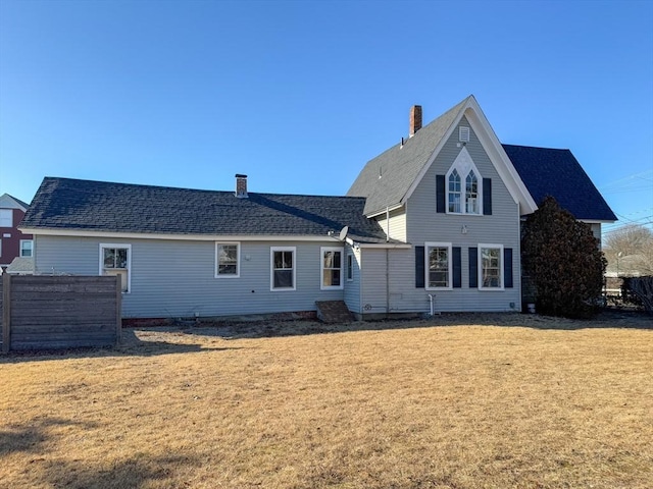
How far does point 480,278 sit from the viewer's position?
1700cm

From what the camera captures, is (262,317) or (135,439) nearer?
(135,439)

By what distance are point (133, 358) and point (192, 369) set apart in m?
1.99

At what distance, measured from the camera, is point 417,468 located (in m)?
3.97

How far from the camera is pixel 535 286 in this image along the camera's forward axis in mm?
17312

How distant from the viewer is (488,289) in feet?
55.8

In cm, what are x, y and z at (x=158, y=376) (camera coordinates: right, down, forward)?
(-276, 217, 746)

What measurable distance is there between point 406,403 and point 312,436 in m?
1.63

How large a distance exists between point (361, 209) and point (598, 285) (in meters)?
9.57

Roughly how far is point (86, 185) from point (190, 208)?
3.86 meters

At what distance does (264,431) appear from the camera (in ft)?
15.8

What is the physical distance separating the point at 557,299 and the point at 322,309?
8.54 meters

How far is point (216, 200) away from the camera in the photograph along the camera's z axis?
1825cm

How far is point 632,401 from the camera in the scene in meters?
5.91

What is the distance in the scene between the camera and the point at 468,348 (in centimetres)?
995

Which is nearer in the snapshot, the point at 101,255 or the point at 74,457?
the point at 74,457

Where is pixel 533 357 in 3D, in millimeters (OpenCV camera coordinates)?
(4090, 2232, 8984)

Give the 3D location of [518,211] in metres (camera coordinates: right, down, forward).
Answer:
(7.48, -1.29, 17.64)

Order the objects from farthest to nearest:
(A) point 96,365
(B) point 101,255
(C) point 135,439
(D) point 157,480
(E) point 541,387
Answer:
(B) point 101,255 > (A) point 96,365 > (E) point 541,387 > (C) point 135,439 > (D) point 157,480

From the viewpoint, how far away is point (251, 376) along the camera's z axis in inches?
291

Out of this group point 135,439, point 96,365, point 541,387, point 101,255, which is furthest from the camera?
point 101,255

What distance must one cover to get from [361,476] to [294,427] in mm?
1296
